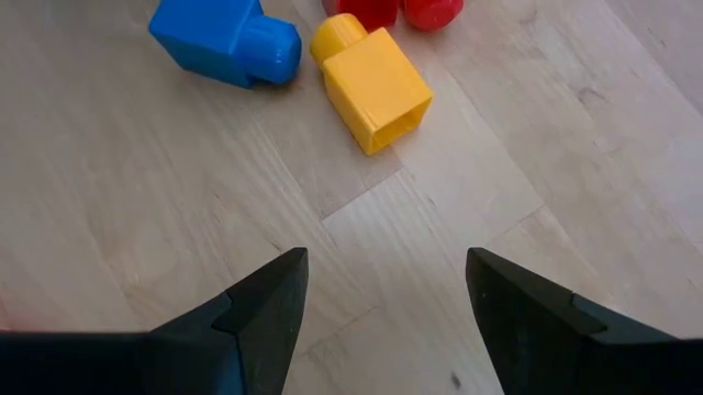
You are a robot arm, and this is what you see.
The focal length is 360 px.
With the gripper as reference, the blue single-stud brick sits to the left.
The fingertips would draw level with the yellow block after a forward move of 5.5 centimetres.
The TCP, moving up or down in the tool frame to center on the yellow block, needs to go 4.5 centimetres up.
